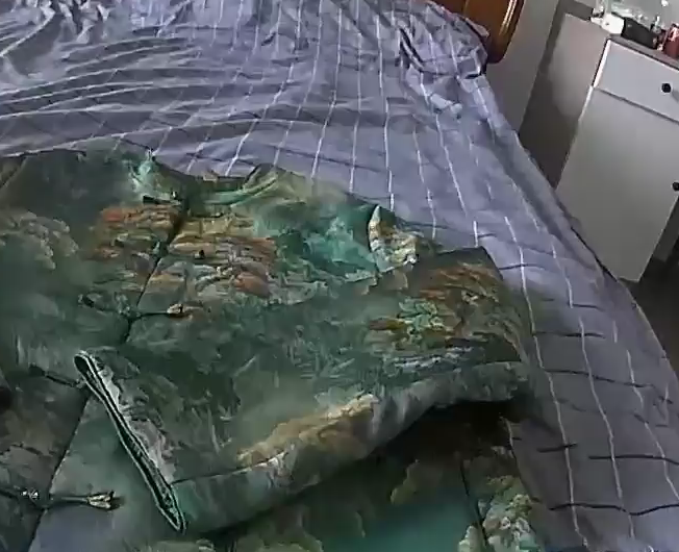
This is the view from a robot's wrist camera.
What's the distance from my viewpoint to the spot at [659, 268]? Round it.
Approx. 218 centimeters
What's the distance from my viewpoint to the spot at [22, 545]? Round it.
Approx. 27 centimeters
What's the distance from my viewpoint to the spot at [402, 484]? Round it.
Approx. 36 centimeters
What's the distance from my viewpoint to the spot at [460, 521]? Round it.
Approx. 34 centimeters
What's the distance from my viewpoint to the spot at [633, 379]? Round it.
Approx. 56 centimeters
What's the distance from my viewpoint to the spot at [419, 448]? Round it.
Approx. 39 centimeters
